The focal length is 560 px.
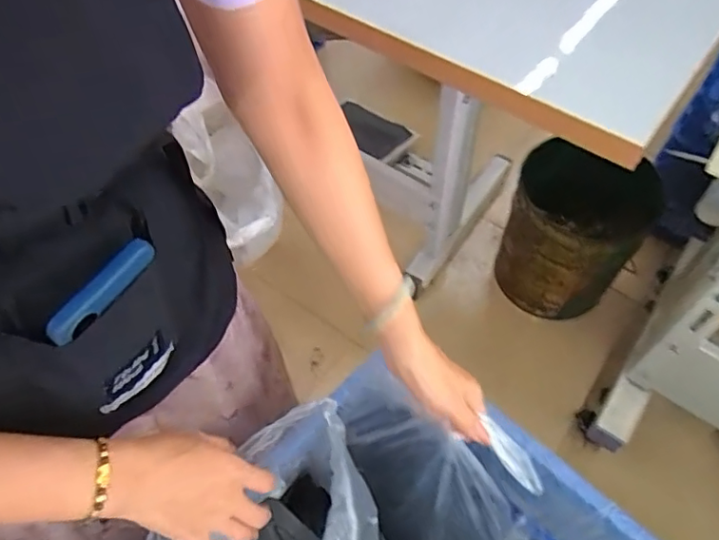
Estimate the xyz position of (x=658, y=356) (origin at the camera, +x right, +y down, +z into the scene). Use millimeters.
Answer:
(571, 164, 1078)

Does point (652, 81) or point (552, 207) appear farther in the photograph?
point (552, 207)

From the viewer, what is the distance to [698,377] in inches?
41.51

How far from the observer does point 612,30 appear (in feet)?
3.655

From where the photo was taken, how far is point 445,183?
1253 millimetres

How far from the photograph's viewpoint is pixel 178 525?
410 mm

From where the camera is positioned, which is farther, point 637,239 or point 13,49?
point 637,239

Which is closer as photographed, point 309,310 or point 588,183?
point 588,183

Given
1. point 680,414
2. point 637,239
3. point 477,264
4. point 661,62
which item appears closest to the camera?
point 661,62

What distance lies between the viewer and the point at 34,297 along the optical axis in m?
0.331

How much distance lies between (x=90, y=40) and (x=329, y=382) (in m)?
1.222

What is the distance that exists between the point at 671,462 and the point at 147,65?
147.0 cm

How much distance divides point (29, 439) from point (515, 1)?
1.248m

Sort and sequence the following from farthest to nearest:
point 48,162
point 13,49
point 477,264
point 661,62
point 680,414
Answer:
point 477,264
point 680,414
point 661,62
point 48,162
point 13,49

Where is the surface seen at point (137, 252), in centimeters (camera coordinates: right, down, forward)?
(-13.6, -1.1, 34.7)

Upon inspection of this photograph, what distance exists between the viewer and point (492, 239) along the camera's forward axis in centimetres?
161.3

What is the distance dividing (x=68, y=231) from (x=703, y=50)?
107.7 cm

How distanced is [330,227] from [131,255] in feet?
0.533

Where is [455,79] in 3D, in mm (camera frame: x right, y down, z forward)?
(124, -247, 731)

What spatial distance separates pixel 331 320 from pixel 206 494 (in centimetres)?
104.7

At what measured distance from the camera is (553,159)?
1.358 meters

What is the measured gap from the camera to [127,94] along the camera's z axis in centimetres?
24.5

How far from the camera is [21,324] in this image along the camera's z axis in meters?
0.325
